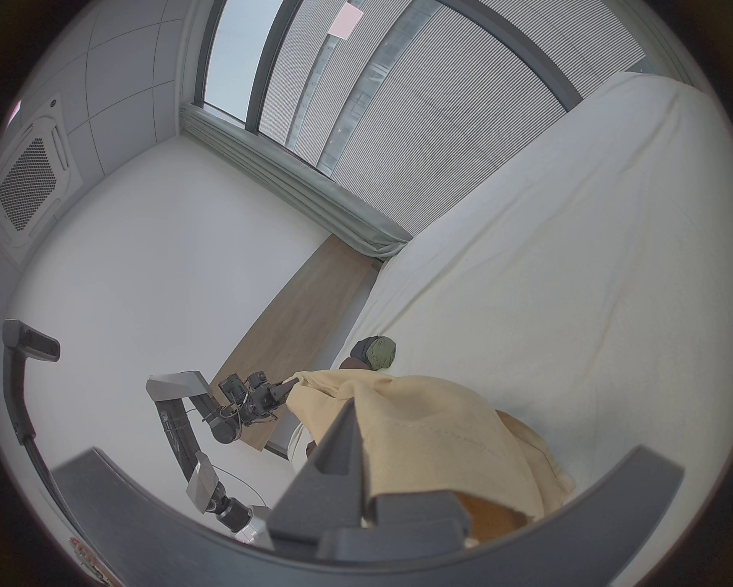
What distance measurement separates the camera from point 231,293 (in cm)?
103.1

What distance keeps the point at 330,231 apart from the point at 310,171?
0.452m

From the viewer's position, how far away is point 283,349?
3.318ft

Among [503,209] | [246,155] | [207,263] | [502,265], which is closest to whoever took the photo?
[502,265]

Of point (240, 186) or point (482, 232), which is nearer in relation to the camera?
point (482, 232)

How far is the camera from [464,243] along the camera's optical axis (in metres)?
0.651

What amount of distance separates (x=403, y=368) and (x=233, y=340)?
92.8 cm

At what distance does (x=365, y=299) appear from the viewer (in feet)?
4.501

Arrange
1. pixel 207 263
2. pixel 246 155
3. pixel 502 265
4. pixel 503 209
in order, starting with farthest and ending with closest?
pixel 246 155 → pixel 207 263 → pixel 503 209 → pixel 502 265

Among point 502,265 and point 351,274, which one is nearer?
point 502,265

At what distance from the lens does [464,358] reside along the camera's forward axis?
36.8 centimetres

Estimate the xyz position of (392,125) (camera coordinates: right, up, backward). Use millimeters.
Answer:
(149, 959, -910)

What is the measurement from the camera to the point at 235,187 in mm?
1292

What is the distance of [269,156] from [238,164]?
0.368 meters

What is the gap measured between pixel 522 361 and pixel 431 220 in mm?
1188

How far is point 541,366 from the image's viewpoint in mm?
221

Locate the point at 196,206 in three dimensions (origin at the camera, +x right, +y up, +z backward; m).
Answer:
(-1.236, 0.637, -1.090)

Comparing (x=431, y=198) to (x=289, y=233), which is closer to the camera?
(x=431, y=198)

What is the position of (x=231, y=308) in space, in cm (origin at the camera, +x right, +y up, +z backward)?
(-77.4, -8.1, -99.9)

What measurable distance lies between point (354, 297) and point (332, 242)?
0.452 meters

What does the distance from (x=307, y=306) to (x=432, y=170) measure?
3.628 feet

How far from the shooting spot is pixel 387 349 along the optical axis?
24.13 inches

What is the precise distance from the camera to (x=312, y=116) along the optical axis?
3.248 ft
